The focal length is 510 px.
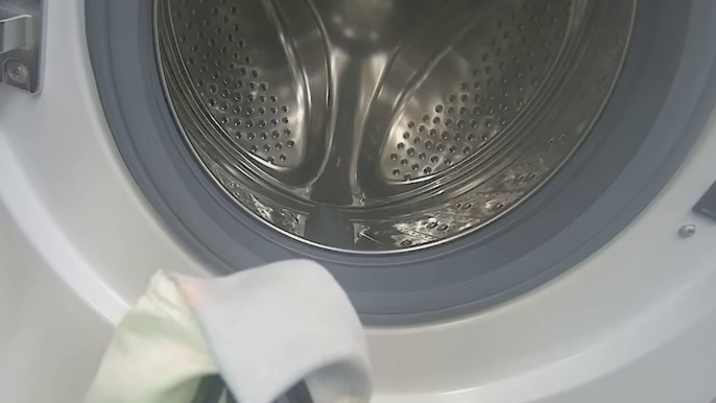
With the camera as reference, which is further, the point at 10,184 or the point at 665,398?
the point at 665,398

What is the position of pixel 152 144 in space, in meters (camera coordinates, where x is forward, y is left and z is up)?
(0.287, 0.117, 0.033)

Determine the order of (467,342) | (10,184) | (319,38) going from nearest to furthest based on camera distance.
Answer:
(10,184)
(467,342)
(319,38)

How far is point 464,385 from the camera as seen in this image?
374mm

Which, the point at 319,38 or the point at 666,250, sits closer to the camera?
the point at 666,250

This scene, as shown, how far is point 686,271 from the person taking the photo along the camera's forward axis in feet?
1.11

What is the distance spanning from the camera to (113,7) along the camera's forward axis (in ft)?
0.81

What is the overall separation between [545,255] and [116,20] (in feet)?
0.90

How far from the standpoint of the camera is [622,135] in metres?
0.32

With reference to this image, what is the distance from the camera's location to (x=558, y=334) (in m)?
0.36

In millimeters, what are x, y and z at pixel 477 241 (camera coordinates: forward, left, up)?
(363, -78, -28)

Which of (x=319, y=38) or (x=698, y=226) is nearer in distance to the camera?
(x=698, y=226)

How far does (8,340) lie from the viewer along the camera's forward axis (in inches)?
12.77

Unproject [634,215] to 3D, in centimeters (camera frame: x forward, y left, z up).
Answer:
(32.4, -15.5, -0.9)

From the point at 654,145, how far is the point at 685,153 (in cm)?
2.1

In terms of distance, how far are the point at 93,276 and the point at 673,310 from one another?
1.200 ft

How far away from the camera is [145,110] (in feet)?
0.91

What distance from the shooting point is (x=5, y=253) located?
0.29 meters

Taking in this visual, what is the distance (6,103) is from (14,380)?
0.22 meters

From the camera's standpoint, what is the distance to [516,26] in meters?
0.56

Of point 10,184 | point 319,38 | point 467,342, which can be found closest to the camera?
point 10,184

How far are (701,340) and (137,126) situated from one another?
0.36m

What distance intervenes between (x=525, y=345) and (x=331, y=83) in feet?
1.14
